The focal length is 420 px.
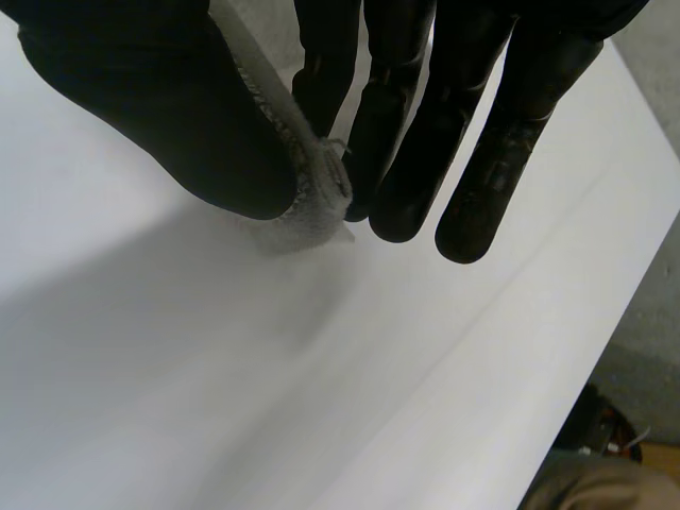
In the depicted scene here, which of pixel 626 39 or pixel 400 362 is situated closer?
pixel 400 362

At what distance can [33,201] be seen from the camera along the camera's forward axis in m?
0.196

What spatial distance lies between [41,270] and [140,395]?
76 mm

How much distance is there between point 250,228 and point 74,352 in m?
0.109

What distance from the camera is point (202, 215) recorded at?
0.780 ft

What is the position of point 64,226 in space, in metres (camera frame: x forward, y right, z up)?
(0.201, -0.131, 0.012)

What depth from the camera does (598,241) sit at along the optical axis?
0.458 m

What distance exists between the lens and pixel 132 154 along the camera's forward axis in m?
0.222

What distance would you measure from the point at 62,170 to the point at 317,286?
0.152m

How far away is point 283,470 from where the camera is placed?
23.7 centimetres

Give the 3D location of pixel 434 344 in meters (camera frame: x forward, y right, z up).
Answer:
(0.306, 0.072, -0.068)

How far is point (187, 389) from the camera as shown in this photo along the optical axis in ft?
0.717

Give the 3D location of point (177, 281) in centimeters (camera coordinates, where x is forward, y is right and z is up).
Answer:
(22.4, -8.5, -1.6)

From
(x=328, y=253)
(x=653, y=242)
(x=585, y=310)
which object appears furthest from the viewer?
(x=653, y=242)

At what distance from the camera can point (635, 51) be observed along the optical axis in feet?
1.977

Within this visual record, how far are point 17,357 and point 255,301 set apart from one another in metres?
0.114

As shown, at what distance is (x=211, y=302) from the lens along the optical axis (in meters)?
0.231

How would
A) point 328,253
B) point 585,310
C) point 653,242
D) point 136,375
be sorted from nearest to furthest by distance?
point 136,375, point 328,253, point 585,310, point 653,242

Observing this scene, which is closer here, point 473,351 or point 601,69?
point 473,351

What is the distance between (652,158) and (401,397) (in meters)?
0.552

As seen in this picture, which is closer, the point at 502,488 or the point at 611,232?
the point at 502,488

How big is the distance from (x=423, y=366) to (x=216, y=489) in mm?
154

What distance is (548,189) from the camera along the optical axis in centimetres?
42.7
